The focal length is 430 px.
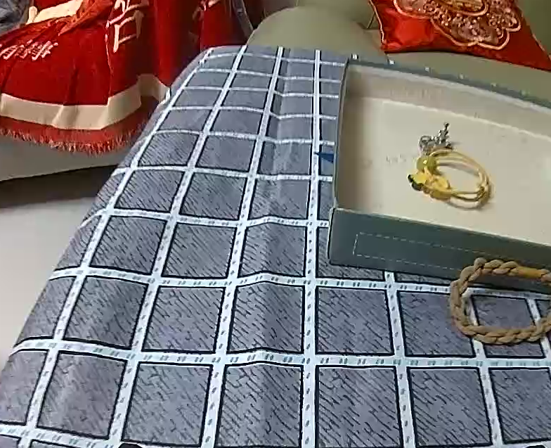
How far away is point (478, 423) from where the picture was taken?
0.150 m

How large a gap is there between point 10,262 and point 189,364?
106.4cm

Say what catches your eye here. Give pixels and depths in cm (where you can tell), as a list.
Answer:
- braided rope bracelet (507, 300)
- grey-blue jewelry tray (410, 245): 19.7 cm
- blue checked cloth (258, 406): 15.9 cm
- red-covered sofa (41, 83): 83.4 cm
- red cushion (455, 12): 81.7 cm
- gold bracelet (451, 177)

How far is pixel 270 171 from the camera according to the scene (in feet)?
0.917

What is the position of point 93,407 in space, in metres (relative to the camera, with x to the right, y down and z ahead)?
(-0.078, 0.071, 0.158)

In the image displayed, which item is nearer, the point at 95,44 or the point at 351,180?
the point at 351,180

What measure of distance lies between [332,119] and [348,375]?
0.220m

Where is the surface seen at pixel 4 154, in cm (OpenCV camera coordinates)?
(-68.3, -21.3, 94.1)

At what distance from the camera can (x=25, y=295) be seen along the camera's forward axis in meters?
0.924

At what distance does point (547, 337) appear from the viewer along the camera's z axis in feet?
0.595

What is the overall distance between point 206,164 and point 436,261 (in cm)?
15.6

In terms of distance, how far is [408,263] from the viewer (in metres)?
0.205

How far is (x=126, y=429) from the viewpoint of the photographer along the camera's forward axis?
0.502 ft

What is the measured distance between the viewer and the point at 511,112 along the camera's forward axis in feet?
1.125

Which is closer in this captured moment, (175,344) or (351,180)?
(175,344)

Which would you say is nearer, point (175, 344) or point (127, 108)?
point (175, 344)

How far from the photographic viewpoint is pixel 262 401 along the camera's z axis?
0.160 metres

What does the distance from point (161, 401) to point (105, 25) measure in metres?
0.908
